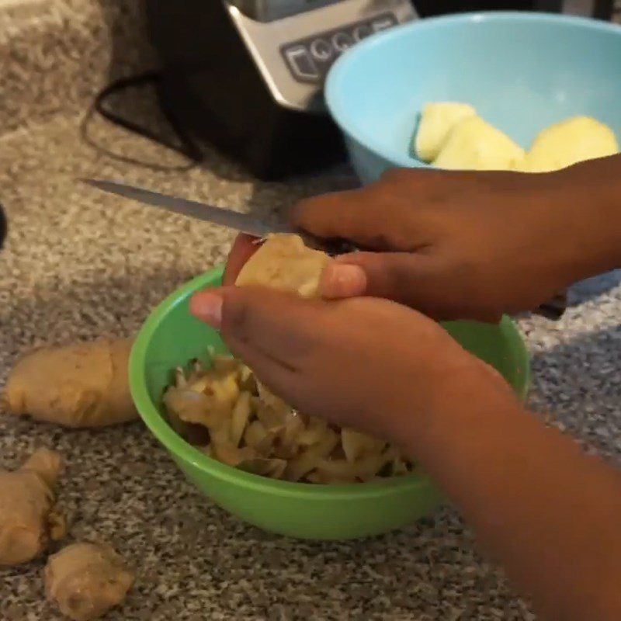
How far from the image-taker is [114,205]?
2.62 ft

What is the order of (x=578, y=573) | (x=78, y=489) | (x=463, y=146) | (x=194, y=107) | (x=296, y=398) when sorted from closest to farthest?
(x=578, y=573) < (x=296, y=398) < (x=78, y=489) < (x=463, y=146) < (x=194, y=107)

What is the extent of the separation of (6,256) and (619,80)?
1.80 ft

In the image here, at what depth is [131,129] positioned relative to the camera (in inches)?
35.1

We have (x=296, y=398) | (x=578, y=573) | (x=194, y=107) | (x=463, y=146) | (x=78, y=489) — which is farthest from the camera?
(x=194, y=107)

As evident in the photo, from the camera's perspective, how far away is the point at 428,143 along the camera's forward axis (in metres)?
0.74

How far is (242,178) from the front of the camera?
0.83 m

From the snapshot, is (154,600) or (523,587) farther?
(154,600)

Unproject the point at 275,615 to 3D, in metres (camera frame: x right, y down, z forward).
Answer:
(-0.02, 0.16, 0.47)

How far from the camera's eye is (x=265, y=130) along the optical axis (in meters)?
0.76

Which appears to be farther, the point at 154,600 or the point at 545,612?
the point at 154,600

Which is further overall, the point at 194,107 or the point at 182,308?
the point at 194,107

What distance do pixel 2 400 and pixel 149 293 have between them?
6.3 inches

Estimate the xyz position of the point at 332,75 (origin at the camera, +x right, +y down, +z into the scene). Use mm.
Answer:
(18, -189, 703)

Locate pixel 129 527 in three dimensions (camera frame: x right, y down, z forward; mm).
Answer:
(-108, 129, 520)

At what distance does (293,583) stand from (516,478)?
7.6 inches

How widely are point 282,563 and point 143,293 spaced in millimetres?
283

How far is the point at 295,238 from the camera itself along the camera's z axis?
1.53 feet

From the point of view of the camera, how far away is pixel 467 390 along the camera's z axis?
1.20 feet

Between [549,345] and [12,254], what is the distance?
446 millimetres

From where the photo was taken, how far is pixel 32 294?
0.70 m

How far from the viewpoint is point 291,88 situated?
2.39 feet

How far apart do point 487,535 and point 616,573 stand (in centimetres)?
5
